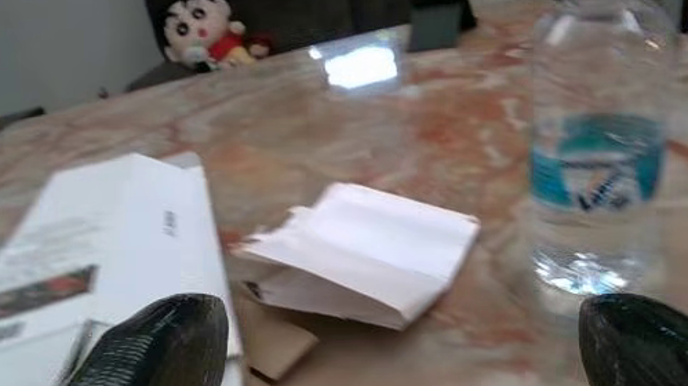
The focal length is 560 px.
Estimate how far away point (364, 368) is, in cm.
23.5
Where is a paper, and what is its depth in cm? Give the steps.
Pixel: (371, 257)
Endpoints: (256, 234), (457, 272)
Span in pixels = √((457 − 256)² + (272 − 234)²) = 205 px
Real span ≈ 10.4 cm
Distance = focal length × real span / span in pixels = 560 × 10.4 / 205 = 28.4 cm
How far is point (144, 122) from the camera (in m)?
0.707
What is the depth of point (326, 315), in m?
0.246
